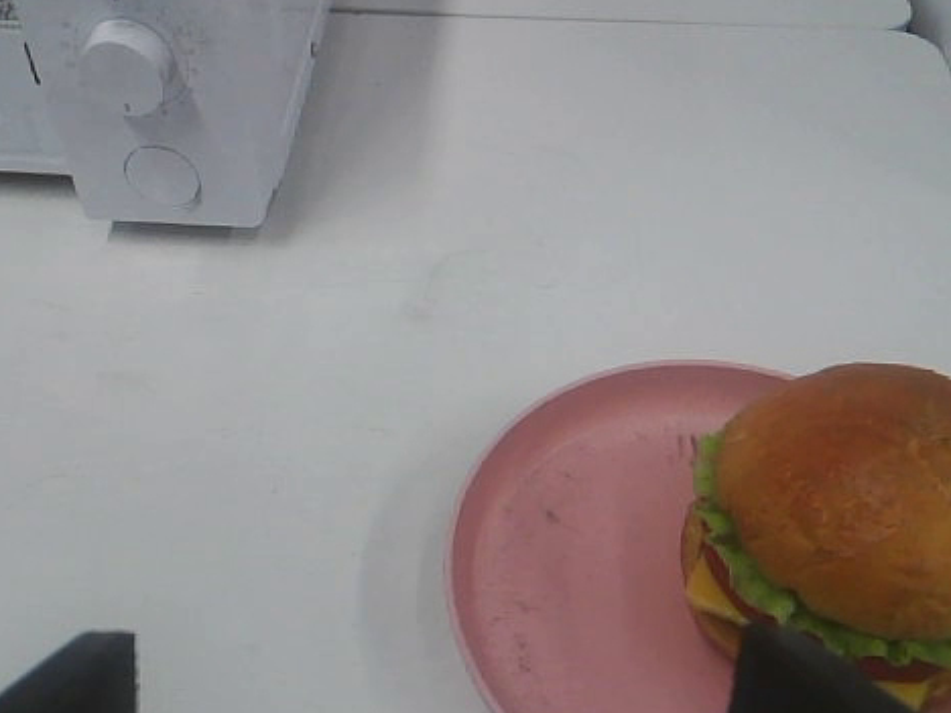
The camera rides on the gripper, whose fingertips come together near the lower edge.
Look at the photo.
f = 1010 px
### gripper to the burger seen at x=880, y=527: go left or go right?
Right

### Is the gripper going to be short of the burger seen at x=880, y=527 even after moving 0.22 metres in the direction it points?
No

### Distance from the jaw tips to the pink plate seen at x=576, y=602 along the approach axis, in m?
0.240 metres

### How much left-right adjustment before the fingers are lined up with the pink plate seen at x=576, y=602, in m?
0.060 metres to the right

